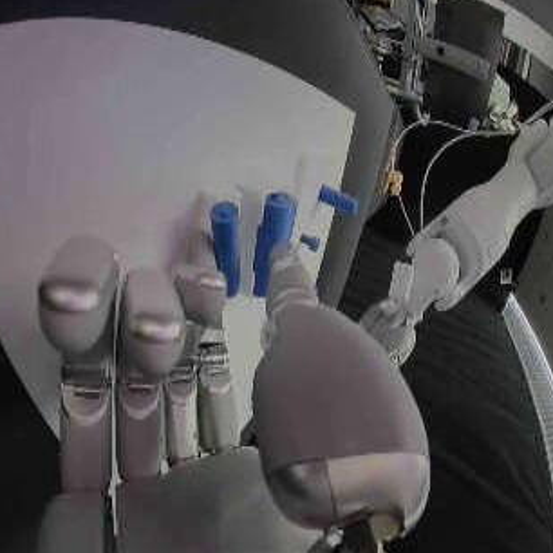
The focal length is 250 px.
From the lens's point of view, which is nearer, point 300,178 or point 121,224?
point 121,224

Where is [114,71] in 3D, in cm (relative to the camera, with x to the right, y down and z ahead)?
(-6.1, -7.0, 7.2)

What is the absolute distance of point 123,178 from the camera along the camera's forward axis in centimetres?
9.3

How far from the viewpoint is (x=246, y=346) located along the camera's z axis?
25.9 cm

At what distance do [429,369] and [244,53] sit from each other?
1.74m

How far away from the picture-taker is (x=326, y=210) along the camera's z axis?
1.140 feet

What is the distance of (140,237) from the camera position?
4.37 inches

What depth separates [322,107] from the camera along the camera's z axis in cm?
23.5

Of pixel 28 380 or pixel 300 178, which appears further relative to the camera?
pixel 300 178

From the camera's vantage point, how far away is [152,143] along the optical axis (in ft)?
0.33

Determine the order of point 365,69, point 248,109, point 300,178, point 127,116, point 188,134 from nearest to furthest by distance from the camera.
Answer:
point 127,116 < point 188,134 < point 248,109 < point 300,178 < point 365,69

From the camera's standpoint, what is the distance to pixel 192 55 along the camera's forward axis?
10.0 cm

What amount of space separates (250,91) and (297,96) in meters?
0.06

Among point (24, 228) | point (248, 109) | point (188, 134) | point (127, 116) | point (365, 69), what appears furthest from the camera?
point (365, 69)

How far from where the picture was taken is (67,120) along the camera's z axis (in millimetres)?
63

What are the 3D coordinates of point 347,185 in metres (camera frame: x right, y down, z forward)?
(0.126, -0.128, 0.412)

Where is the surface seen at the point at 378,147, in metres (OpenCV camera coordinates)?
(0.258, -0.259, 0.562)

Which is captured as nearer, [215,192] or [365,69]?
[215,192]

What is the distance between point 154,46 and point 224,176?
7.7cm

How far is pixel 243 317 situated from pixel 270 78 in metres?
0.17

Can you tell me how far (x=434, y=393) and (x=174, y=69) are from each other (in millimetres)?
1658

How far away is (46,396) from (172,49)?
0.15 metres

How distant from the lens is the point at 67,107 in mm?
61
